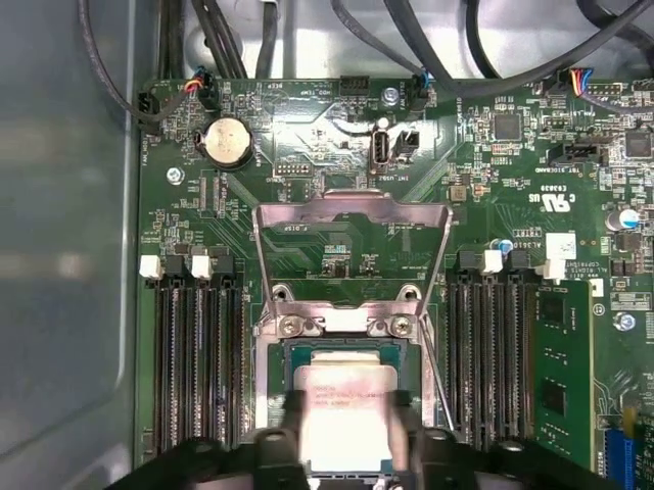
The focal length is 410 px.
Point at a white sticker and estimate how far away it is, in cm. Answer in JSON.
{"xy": [559, 244], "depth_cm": 17.5}
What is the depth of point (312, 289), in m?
0.175
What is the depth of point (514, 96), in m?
0.179
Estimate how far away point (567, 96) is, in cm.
17.9
